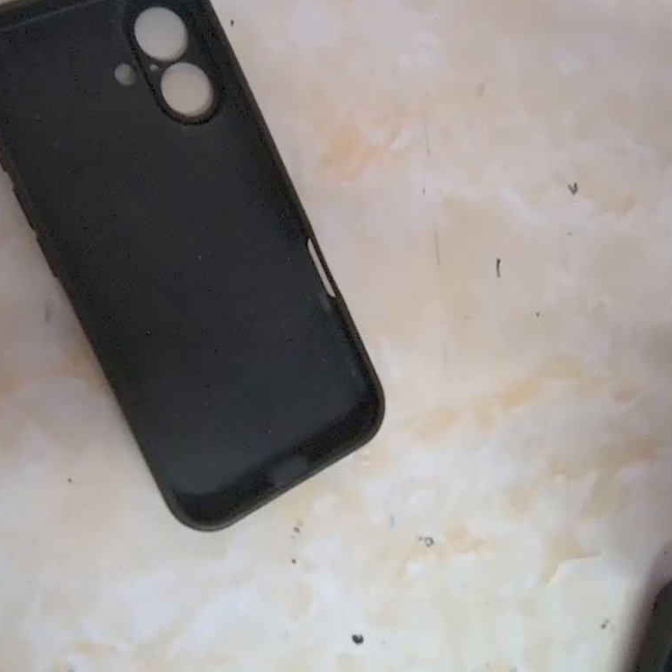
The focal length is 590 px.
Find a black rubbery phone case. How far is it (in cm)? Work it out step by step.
Position in the image: (157, 198)
Endpoints: (62, 287), (291, 184)
Apparent size = sqrt((291 - 62)^2 + (287 - 184)^2) = 251 px
True size: about 7.7 cm
Depth = focal length * true size / apparent size = 590 * 7.7 / 251 = 18.1 cm
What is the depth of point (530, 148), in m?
0.224
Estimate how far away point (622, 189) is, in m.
0.235
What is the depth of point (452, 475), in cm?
20.1
